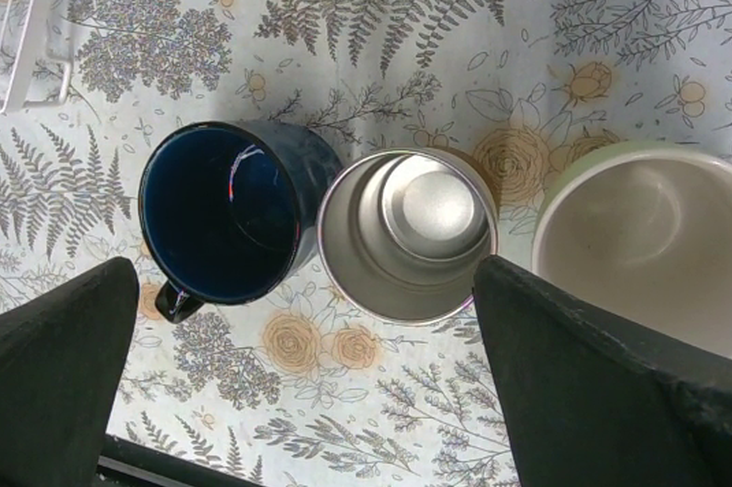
> To widen the gap between the navy mug near [240, 175] and the brushed steel mug near [409, 203] by nudging only the brushed steel mug near [409, 203], which side of the brushed steel mug near [409, 203] do you touch, left or right, in the camera's view?
left
> Coming at the navy mug near [240, 175] from the side nearest the gripper: is that from the right or left in the image?
right
